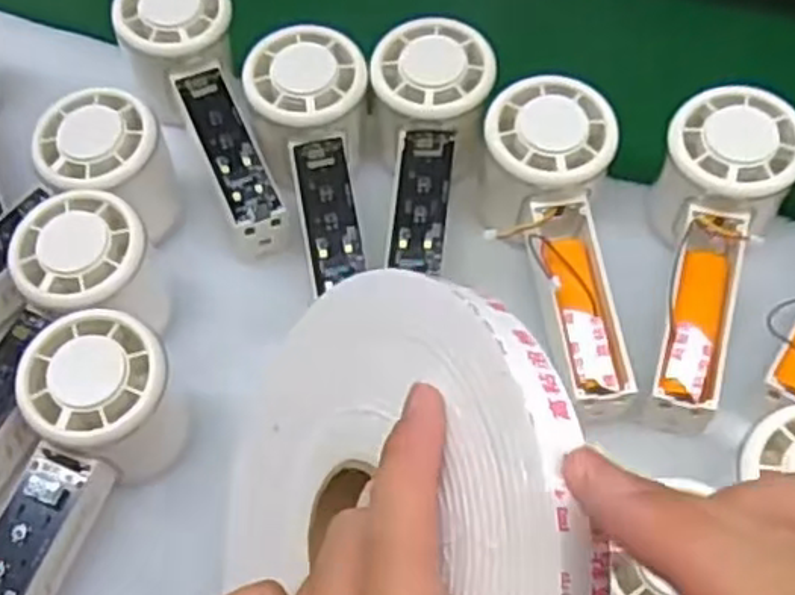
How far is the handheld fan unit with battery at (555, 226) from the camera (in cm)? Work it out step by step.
Opposite edges: (557, 74), (583, 416)
Real size ≈ 15.5 cm
Size in the image = √((583 - 557)² + (416 - 74)²) = 343 px
Focal length ≈ 910 px
Distance from the camera = focal length · real size / size in the image = 910 · 15.5 / 343 = 41.1 cm
